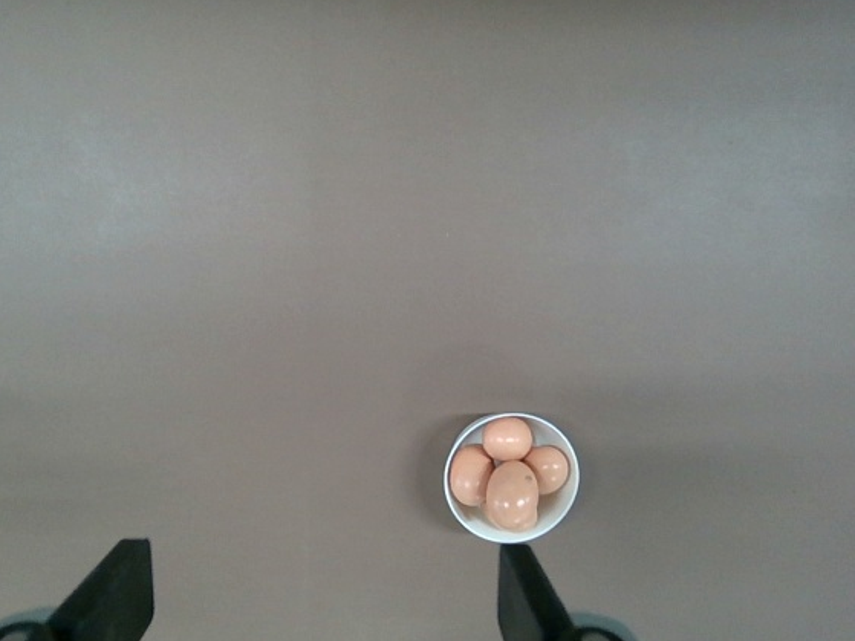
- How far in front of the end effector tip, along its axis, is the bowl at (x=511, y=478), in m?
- about 0.322 m
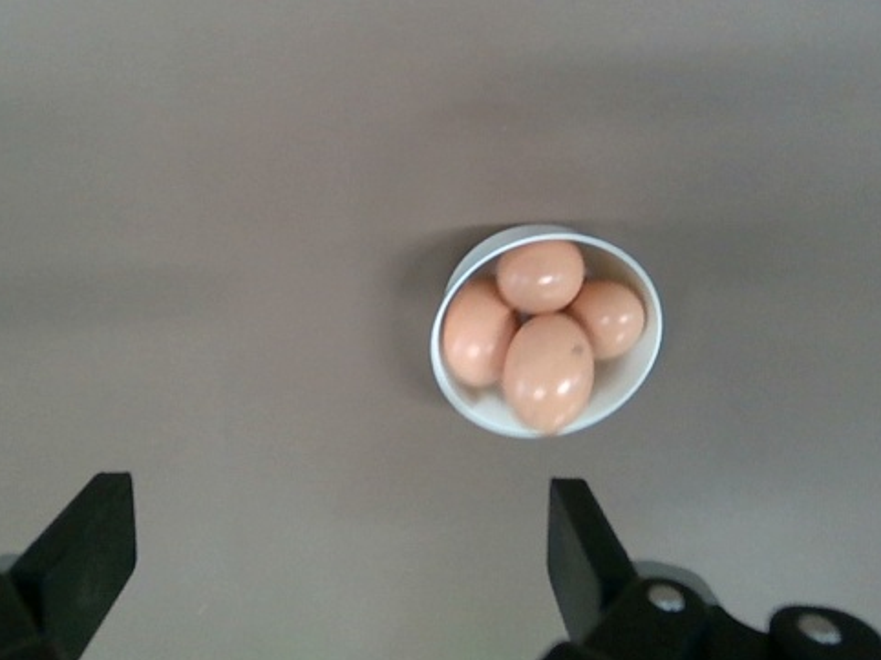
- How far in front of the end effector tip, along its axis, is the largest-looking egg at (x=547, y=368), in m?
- about 0.167 m
